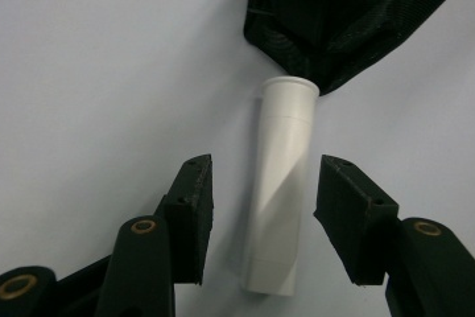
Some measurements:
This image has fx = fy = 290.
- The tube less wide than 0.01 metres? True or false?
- False
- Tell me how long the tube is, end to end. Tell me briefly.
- About 0.092 metres, I think.
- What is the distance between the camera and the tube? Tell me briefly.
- 0.119 metres.
